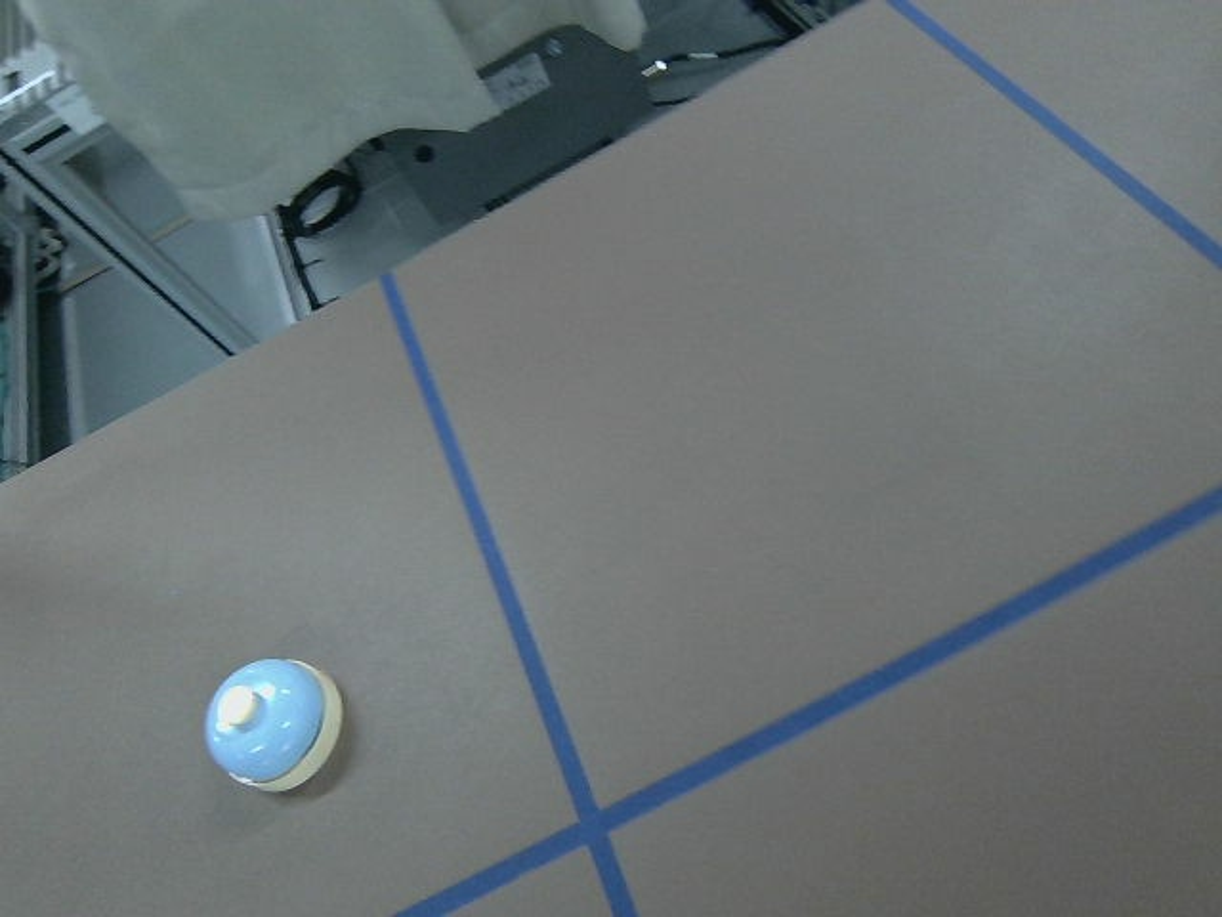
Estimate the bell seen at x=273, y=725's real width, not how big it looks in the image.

64 millimetres

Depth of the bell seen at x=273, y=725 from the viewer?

423 millimetres

